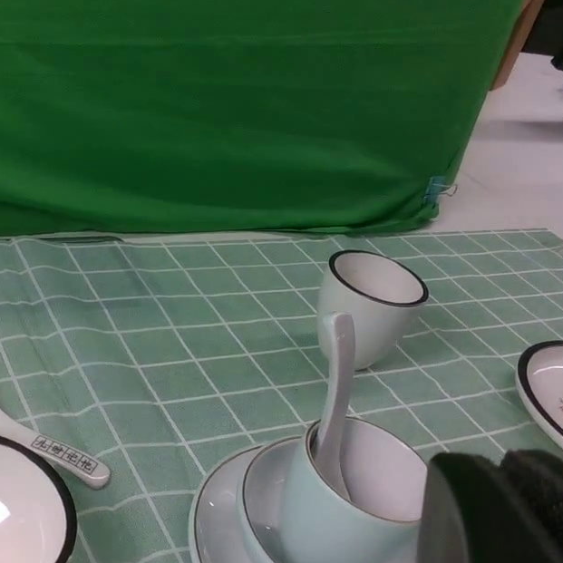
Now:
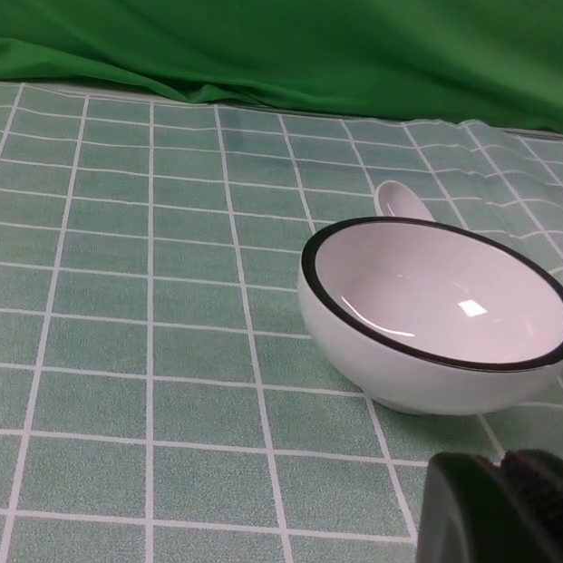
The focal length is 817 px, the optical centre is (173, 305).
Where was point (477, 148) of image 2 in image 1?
[25, 270]
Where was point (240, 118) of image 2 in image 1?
out of view
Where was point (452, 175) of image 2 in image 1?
[1, 309]
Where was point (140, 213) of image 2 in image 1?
out of view
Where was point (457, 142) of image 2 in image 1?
[7, 266]
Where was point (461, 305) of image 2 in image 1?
out of view
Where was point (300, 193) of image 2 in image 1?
out of view
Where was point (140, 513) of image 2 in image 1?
out of view
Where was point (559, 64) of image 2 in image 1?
[91, 177]
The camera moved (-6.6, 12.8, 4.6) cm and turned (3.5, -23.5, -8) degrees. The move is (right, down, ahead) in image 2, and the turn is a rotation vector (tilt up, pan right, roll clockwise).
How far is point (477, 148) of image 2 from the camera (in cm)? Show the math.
Same point in image 1: (25, 270)
Lens distortion: small
Without the rotation = (25, 270) rotated by (-3.5, 23.5, 8) degrees = (367, 324)
Parallax in y = 324 - 148 = 176 px
Pixels from centre = 324 - 305 = 19 px
Depth = (focal length * move down - pixels from centre * move ahead) / parallax = (817 * 12.8 - 19 * 4.6) / 176 = (10457.6 - 87.4) / 176 = 10370.2 / 176 = 58.9 cm
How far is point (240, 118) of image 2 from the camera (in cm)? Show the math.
Same point in image 1: out of view, so can't triangulate
Depth: about 59.7 cm
